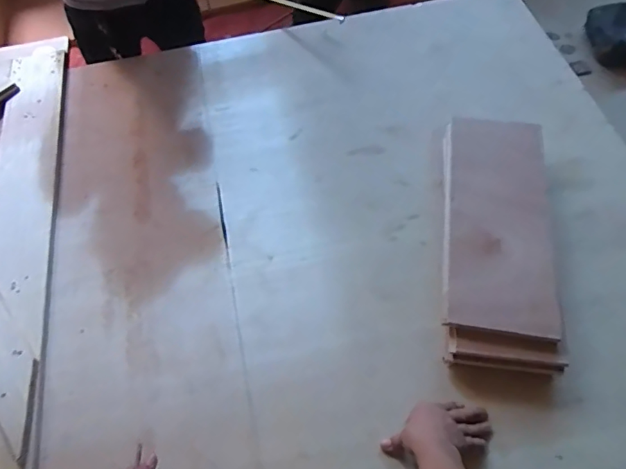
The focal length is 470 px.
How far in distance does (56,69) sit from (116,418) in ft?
3.091

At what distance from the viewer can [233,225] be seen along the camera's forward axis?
1.005m

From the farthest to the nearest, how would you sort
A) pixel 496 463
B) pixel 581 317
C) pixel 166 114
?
pixel 166 114 → pixel 581 317 → pixel 496 463

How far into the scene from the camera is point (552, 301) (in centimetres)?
85.0

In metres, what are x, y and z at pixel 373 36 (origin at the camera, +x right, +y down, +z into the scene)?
(0.163, -0.545, 1.314)

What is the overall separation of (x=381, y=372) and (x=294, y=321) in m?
0.184

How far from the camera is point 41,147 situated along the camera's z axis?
1080 mm

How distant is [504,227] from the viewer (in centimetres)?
91.5

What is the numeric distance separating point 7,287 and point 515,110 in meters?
1.188

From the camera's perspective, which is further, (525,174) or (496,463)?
(525,174)

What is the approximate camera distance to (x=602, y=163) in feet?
3.518

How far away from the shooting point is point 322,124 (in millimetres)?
1157

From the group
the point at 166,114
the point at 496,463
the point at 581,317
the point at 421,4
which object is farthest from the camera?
the point at 421,4

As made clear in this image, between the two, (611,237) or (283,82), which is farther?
(283,82)

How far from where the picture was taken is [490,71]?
1.231 m

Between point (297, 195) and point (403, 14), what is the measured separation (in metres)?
0.673

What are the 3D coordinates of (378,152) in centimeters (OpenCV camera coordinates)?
(14.9, -19.0, 111.3)

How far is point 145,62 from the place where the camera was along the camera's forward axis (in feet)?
4.139

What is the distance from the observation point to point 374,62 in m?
1.268

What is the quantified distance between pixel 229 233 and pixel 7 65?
80.3cm

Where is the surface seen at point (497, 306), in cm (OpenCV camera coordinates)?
(31.7, 12.5, 84.3)

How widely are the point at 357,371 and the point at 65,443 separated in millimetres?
520

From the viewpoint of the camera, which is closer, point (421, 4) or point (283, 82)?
point (283, 82)
